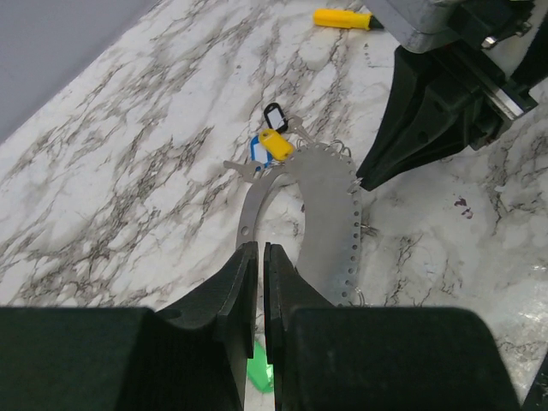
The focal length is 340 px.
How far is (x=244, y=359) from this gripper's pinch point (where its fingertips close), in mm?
46

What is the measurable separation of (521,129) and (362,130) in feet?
0.465

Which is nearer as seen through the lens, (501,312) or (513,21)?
(513,21)

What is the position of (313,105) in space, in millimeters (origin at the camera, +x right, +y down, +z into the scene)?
(42, -119, 383)

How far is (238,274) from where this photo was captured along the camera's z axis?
4.22 inches

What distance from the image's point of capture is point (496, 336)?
0.771 feet

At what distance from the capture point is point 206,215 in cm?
35.3

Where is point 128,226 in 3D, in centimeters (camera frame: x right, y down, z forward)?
(-16.7, 1.9, 37.6)

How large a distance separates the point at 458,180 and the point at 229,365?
282mm

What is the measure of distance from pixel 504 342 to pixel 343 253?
129mm

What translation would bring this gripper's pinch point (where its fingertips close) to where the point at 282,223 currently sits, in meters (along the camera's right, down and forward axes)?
(0.013, -0.006, 0.174)

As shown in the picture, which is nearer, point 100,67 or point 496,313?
point 496,313

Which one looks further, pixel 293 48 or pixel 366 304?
pixel 293 48

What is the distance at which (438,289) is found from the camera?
10.19 inches

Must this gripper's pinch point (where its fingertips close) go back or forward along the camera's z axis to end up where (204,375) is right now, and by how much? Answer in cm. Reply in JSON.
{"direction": "back", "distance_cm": 9.1}

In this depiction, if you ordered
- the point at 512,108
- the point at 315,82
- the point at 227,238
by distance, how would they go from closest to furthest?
1. the point at 512,108
2. the point at 227,238
3. the point at 315,82

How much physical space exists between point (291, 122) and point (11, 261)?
375 millimetres

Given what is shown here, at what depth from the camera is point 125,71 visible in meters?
0.529

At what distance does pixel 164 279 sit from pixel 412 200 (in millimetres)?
246

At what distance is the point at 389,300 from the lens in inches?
10.45

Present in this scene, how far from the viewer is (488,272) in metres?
0.255

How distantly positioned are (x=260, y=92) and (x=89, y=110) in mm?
278

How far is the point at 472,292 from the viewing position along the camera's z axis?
0.252m

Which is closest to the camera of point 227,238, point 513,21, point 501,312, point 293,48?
point 513,21

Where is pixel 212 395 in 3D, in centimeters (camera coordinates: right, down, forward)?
(-1.3, 3.8, 6.9)

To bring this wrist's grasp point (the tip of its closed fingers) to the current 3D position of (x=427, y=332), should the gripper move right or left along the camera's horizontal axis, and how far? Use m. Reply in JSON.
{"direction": "right", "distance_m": 0.022}

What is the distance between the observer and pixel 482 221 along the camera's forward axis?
0.898 ft
